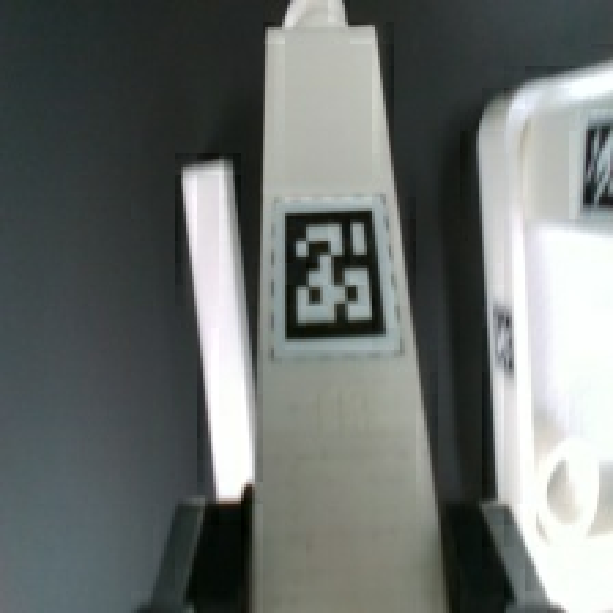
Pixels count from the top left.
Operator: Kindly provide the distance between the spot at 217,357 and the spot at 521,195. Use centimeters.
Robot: about 16 centimeters
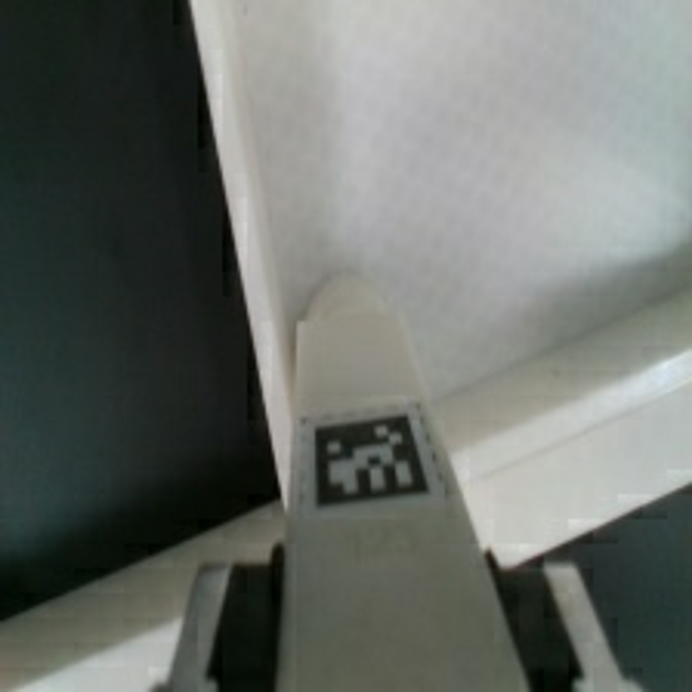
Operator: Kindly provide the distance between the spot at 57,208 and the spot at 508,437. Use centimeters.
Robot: about 15 centimeters
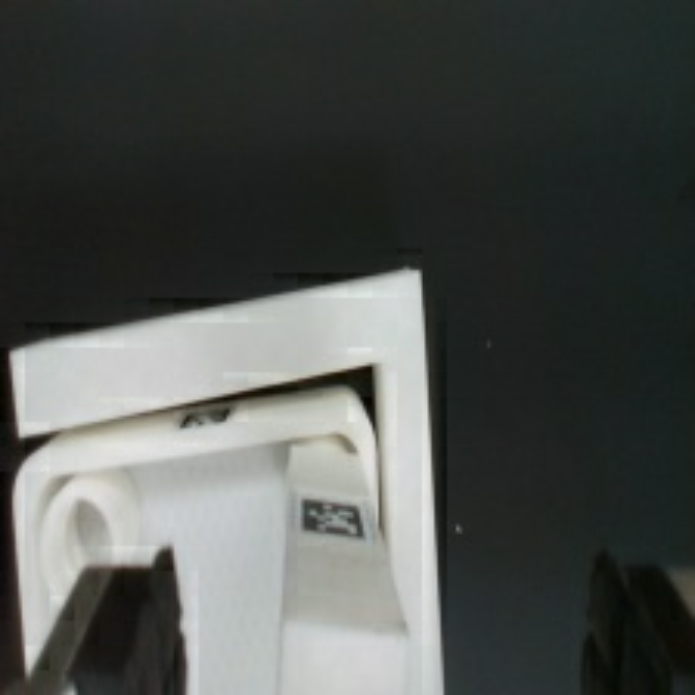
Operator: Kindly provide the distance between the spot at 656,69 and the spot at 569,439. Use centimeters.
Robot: about 11 centimeters
